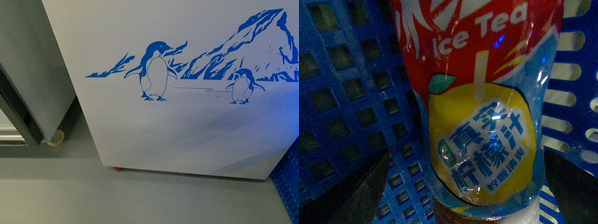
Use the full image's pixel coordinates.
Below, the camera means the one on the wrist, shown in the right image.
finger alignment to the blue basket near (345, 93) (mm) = left 54, then up 36
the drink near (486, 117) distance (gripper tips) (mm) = 42
